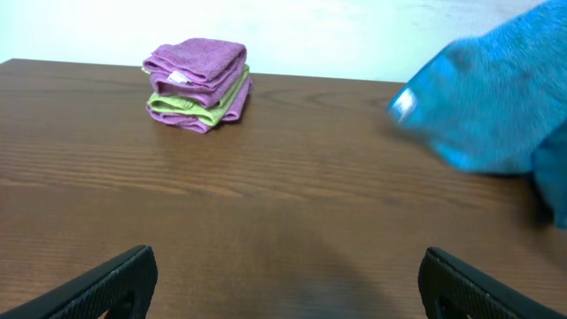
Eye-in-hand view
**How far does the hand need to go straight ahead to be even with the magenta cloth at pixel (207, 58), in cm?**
34.9 cm more.

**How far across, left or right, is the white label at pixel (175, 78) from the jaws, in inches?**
Maybe 5.4 in left.

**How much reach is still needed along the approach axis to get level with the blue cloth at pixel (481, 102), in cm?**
I'd say 24.1 cm.

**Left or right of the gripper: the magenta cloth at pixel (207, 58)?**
It's left for the magenta cloth at pixel (207, 58).

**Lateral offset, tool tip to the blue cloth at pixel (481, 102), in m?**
That's 0.216 m right.

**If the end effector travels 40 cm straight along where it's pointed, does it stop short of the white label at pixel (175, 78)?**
no

